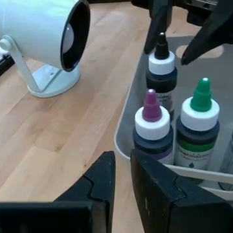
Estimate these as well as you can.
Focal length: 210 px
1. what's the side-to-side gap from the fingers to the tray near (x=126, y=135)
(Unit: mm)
To line the gripper up with the tray near (x=126, y=135), it needs to move 14mm to the right.
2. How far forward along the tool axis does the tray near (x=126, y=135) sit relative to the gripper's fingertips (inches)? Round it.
Depth-wise, along the approach, the tray near (x=126, y=135) lies in front of the fingers by 3in.
